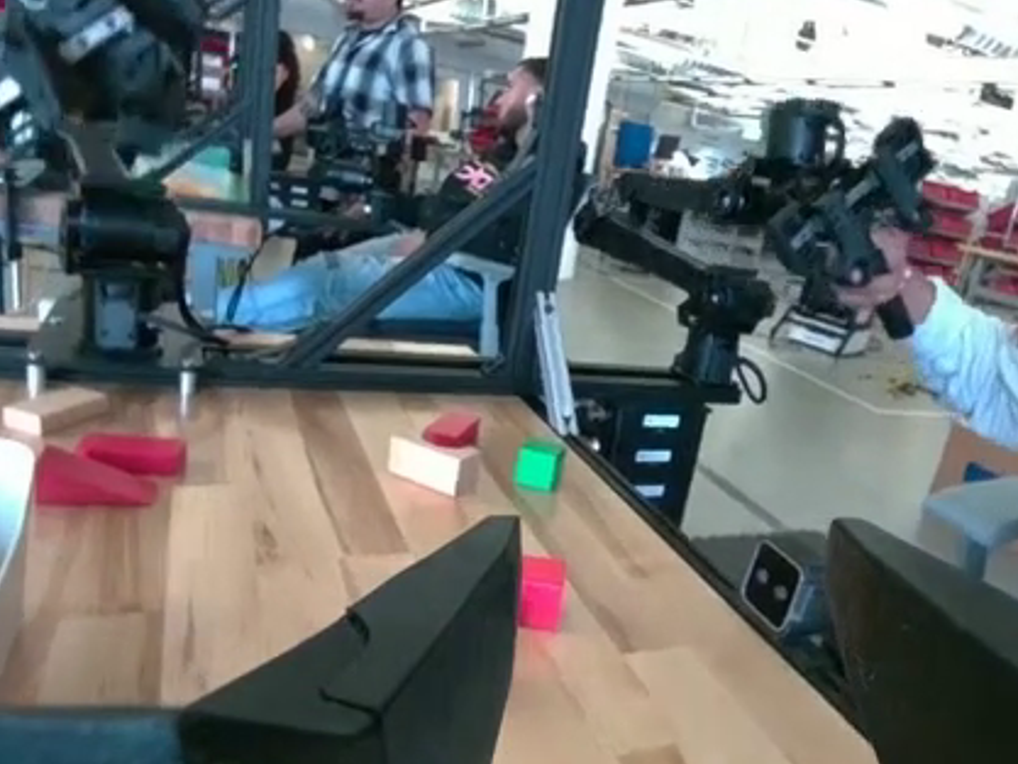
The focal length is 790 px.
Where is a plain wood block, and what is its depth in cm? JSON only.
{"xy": [445, 469], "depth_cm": 58.3}
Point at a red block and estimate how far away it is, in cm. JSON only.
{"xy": [135, 452], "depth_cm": 52.5}
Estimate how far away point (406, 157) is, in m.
1.93
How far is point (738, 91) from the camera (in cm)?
376.5
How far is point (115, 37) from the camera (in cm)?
48.7
